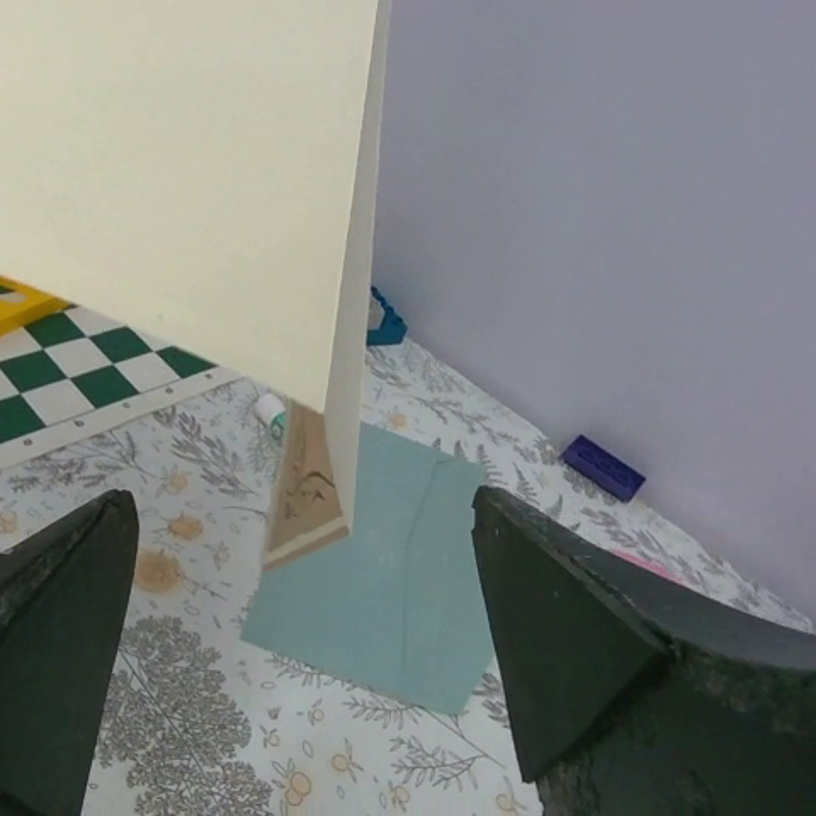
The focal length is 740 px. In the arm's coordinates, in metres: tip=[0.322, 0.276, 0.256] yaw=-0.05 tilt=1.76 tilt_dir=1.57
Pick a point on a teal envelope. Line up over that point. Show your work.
Teal envelope: pixel (366, 611)
Spot straight below the gripper: below the image
Offset right in the image: about 0.097 m
Offset up in the image: about 0.165 m
Image right, in the arm's axes = (cos(yaw), sin(yaw)) = (cos(-0.05), sin(-0.05)) = (0.999, -0.050)
Image up, in the arm's axes = (-sin(yaw), cos(yaw)) = (0.050, 0.999)
Move = offset right * image right + offset up * image up = 0.097 * (0.999, -0.050) + 0.165 * (0.050, 0.999) = (0.105, 0.160) m
Goal = tip + move = (0.322, 0.276) + (0.105, 0.160) = (0.427, 0.436) m
Length of the move = sqrt(0.105^2 + 0.160^2) = 0.191 m
Already lined up (within 0.02 m)? 0.191 >= 0.02, so no
